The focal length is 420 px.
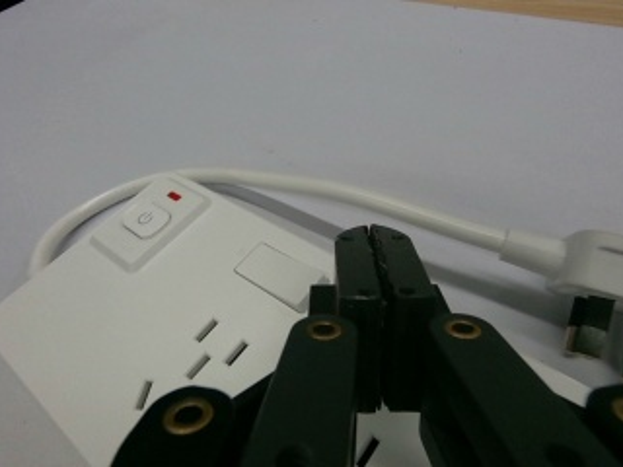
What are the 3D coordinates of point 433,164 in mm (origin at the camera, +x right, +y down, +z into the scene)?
(55, -31, 189)

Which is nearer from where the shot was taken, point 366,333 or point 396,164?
point 366,333

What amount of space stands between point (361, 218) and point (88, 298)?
0.103 metres

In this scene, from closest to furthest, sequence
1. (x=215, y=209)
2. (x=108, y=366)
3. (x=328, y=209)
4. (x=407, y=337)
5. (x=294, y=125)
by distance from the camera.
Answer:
(x=407, y=337) → (x=108, y=366) → (x=215, y=209) → (x=328, y=209) → (x=294, y=125)

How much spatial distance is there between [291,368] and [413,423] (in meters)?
0.036

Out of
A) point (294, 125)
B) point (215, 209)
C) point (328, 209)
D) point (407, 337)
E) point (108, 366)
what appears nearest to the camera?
point (407, 337)

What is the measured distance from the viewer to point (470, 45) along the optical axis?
24.9 cm

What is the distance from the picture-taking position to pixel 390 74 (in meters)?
0.241

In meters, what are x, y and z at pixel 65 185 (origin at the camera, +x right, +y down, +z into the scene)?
(-0.126, -0.024, 0.222)

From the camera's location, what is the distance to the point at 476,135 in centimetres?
19.7

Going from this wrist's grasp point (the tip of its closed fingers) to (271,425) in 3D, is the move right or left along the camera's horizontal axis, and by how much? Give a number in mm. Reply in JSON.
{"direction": "left", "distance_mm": 19}

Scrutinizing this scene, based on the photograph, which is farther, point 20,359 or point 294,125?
point 294,125

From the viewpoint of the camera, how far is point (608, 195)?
0.531 feet

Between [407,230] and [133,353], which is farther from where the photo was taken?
[407,230]

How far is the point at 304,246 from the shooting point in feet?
0.454

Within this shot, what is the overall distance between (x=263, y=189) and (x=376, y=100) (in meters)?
0.083

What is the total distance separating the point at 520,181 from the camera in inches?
6.85

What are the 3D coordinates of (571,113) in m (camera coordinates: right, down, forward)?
(0.125, -0.058, 0.196)

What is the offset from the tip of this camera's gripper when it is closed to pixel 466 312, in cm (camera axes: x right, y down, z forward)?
(3.8, 2.0, 3.0)

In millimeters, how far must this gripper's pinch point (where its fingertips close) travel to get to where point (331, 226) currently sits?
65

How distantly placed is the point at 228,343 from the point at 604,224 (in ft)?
0.466

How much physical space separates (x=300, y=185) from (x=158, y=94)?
15.2cm

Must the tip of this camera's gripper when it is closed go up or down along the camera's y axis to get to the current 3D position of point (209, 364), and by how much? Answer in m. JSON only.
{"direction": "down", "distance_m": 0.030}

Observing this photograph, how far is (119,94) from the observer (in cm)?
27.6

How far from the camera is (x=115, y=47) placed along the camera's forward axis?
1.061ft

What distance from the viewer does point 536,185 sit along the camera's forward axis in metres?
0.171

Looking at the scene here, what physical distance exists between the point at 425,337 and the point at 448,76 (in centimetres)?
19.8
